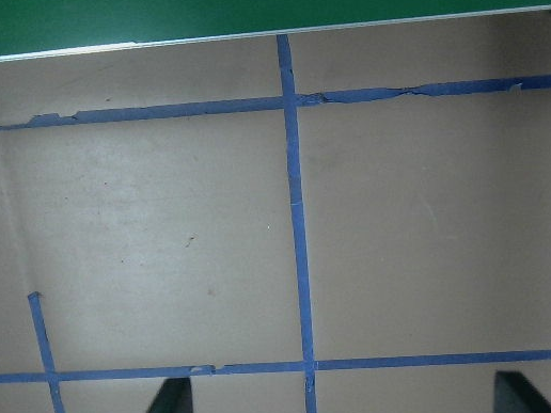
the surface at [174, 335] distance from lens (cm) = 47
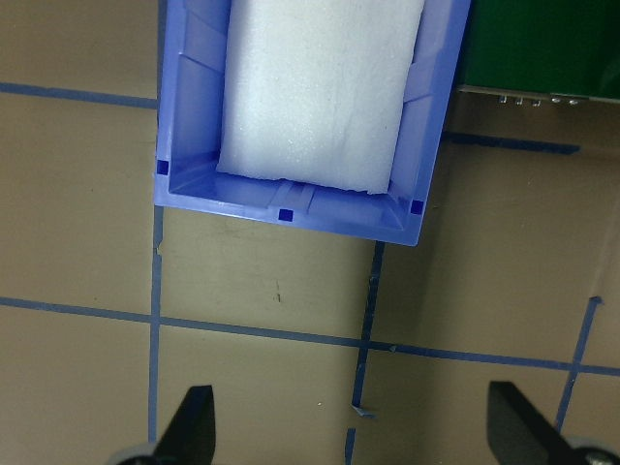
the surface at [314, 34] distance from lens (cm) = 40
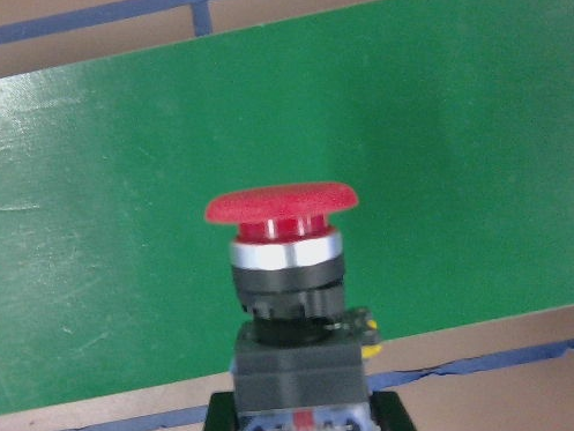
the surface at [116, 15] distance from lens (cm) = 30
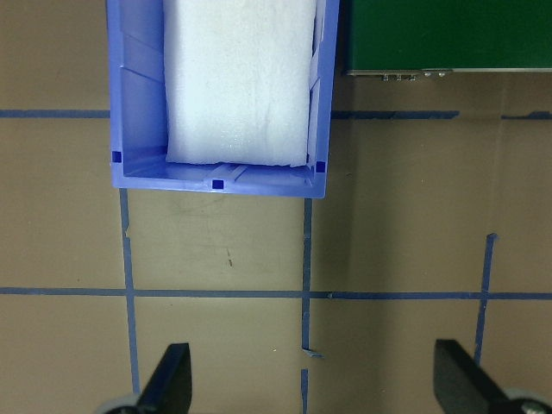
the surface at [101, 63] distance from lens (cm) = 49
